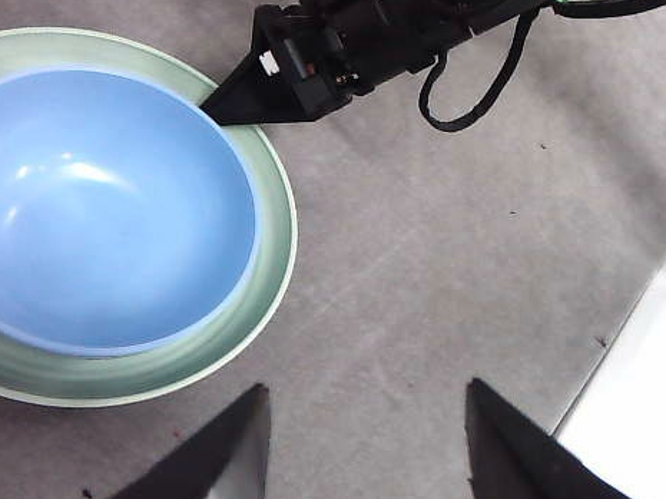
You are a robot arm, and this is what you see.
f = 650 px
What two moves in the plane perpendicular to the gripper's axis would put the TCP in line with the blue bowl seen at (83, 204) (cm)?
14.7 centimetres left / 2.6 centimetres down
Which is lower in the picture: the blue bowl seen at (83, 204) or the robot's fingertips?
The robot's fingertips
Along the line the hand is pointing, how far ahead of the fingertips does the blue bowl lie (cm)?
Around 21.4 centimetres
